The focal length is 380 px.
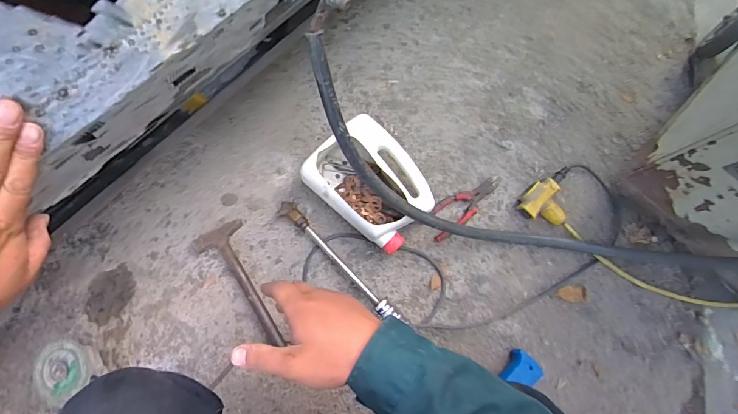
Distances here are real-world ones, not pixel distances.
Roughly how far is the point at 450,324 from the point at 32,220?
0.622 m

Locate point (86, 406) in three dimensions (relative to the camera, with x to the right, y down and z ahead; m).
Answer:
(-0.278, 0.196, 0.376)

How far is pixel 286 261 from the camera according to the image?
0.738 metres

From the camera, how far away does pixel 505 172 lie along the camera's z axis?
2.588 feet

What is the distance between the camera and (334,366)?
33.1cm

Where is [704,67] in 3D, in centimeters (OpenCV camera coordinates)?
(73.3, -30.4, 83.6)

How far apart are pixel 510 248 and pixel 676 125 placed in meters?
0.365

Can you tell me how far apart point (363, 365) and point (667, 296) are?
2.320 ft

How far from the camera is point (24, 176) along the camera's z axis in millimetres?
301

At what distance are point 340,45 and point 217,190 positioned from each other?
15.82 inches

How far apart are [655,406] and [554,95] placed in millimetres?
633

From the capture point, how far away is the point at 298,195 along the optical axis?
2.514 ft

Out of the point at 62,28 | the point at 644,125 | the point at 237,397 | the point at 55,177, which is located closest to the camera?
the point at 62,28

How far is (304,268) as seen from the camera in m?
0.737

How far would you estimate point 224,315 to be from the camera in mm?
711

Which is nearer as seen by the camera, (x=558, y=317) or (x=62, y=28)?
(x=62, y=28)

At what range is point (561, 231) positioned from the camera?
2.491 ft

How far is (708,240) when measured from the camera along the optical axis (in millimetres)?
631

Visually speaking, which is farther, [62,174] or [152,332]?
[152,332]

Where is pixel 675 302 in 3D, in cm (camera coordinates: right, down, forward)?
(58.4, 18.1, 73.0)

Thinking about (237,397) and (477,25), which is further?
(477,25)

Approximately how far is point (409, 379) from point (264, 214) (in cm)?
51.8

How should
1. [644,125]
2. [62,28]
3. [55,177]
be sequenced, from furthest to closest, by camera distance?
[644,125] → [55,177] → [62,28]
